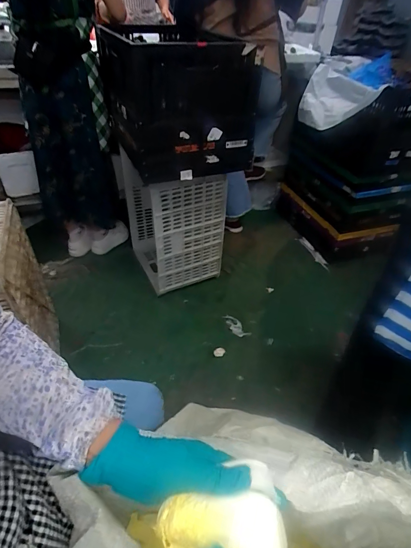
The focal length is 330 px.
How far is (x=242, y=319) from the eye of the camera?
153.8 cm

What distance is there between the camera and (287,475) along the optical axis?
0.35 meters

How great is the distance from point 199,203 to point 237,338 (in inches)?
24.45

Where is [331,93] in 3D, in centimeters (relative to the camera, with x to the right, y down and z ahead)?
(72.1, -103.6, 186.8)

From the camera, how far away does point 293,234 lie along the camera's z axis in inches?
87.46

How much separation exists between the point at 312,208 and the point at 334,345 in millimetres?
1033

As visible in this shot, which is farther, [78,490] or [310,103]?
[310,103]

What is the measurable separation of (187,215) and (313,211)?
1.07 meters

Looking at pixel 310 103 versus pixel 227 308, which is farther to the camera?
pixel 310 103

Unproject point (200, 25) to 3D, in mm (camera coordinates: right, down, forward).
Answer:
(-28, -1250, 1634)

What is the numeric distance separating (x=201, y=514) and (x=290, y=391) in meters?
1.05

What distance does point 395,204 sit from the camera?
187.7 cm

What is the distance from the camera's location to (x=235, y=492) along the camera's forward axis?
0.29 m

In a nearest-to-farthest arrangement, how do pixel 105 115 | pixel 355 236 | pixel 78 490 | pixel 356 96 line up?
pixel 78 490 → pixel 105 115 → pixel 356 96 → pixel 355 236

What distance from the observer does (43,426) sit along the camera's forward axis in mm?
321

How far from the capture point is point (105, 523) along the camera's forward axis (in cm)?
39.5

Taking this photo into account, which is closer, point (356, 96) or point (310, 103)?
point (356, 96)

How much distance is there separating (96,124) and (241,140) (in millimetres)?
714

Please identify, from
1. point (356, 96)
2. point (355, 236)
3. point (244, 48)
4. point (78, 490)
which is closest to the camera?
point (78, 490)

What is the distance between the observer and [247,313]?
1.54 meters

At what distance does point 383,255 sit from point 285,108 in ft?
3.99

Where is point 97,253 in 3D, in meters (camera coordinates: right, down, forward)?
(-0.644, -0.121, 1.949)

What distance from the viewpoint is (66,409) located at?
32.2 centimetres
